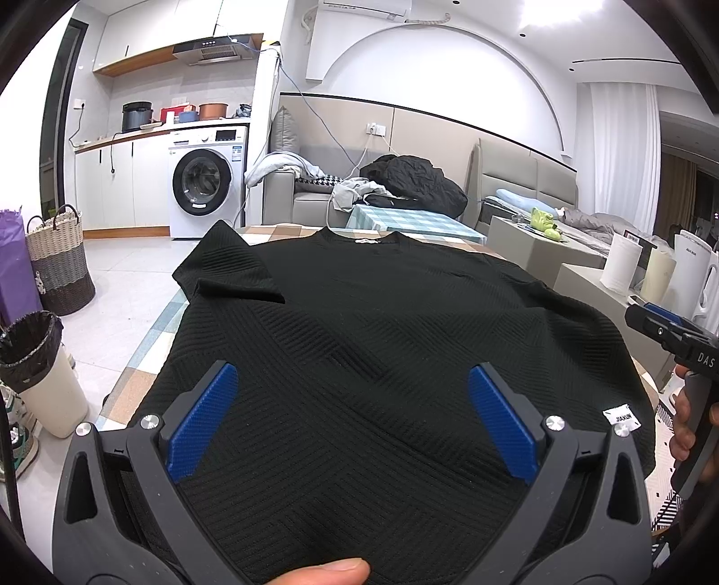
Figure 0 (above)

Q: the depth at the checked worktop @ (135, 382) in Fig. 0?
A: ~19.9 centimeters
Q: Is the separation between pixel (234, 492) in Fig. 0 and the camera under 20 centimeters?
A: yes
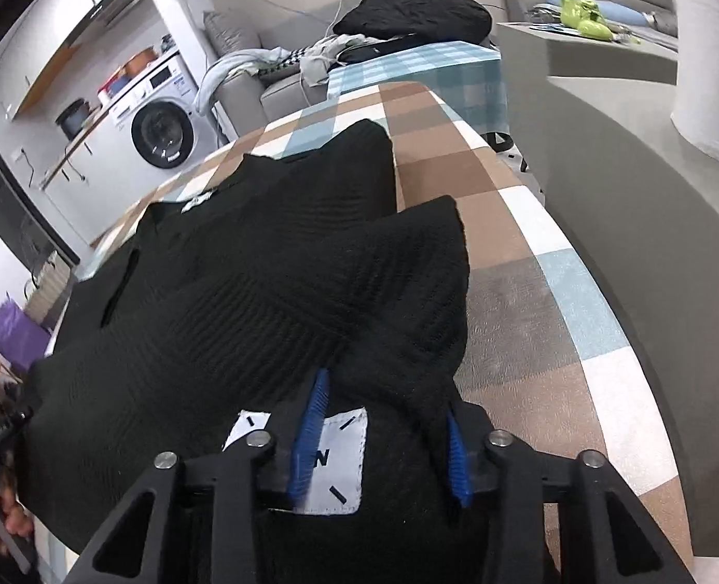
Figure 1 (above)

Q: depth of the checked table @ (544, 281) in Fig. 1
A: ~15.3 centimeters
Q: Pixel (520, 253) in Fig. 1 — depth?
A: ~17.0 centimeters
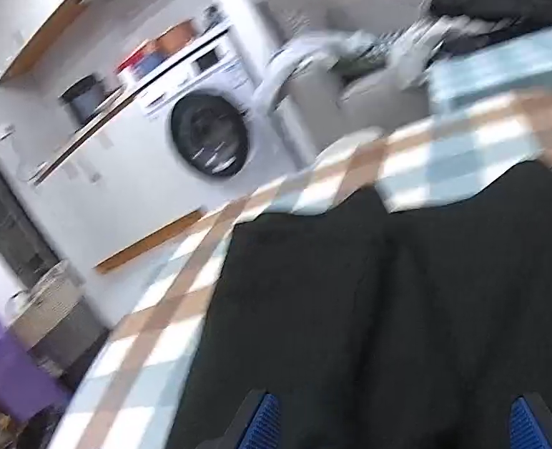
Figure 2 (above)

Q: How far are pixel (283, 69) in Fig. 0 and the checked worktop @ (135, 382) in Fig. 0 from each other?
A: ~284.6 centimeters
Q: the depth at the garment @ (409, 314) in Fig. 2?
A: ~28.2 centimeters
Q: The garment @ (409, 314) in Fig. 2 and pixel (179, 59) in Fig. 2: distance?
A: ~236.0 centimeters
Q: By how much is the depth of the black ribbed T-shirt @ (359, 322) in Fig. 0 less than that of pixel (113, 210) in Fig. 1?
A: 185.4 centimeters
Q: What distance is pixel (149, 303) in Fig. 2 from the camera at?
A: ~65.2 centimeters
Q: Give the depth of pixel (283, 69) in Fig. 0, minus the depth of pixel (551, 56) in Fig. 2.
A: 95.7 centimeters
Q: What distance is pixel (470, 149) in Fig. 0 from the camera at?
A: ~286.4 centimeters
